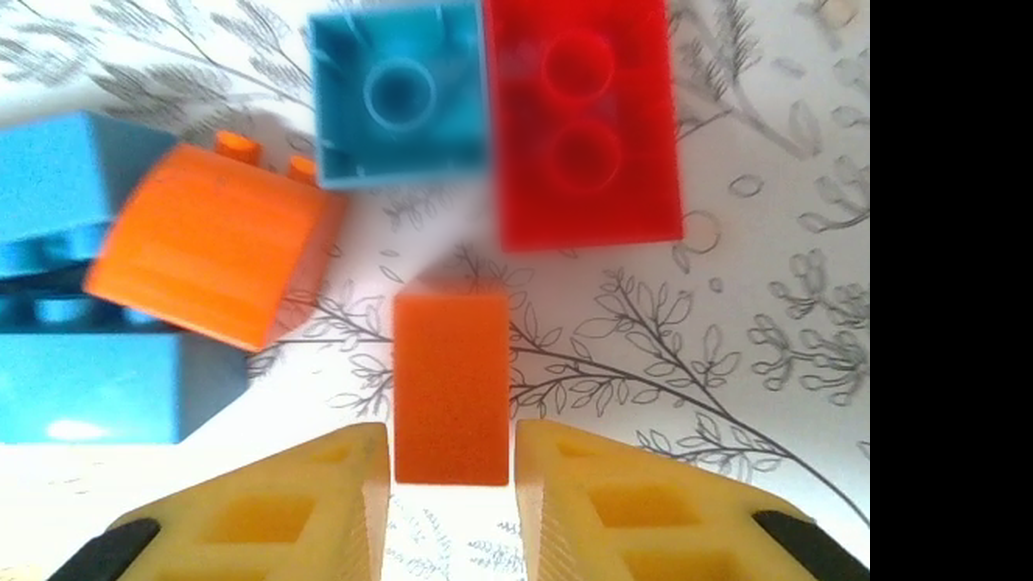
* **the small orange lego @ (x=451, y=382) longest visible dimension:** 3 cm
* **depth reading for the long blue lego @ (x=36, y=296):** 11 cm
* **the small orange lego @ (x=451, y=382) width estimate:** 2 cm
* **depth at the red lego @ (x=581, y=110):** 11 cm
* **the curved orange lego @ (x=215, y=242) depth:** 10 cm
